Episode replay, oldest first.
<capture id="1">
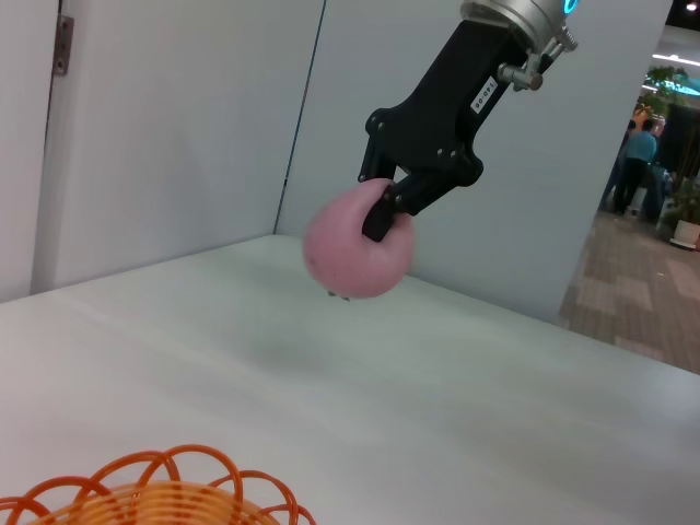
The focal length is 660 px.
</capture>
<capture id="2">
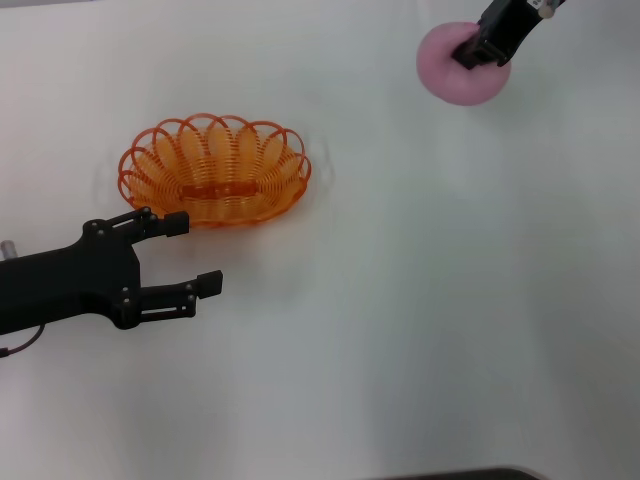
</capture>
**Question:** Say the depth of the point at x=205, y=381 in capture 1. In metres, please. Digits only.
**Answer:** 0.496

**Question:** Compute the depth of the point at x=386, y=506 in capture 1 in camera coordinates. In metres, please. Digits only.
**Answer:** 0.399

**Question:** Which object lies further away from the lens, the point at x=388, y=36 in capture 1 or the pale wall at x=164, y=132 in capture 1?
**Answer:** point at x=388, y=36 in capture 1

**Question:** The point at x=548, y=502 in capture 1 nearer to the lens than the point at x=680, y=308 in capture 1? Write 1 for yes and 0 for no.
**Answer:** 1

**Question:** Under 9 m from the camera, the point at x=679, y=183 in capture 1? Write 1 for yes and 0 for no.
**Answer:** 1

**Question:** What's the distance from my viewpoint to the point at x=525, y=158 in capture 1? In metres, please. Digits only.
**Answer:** 0.841

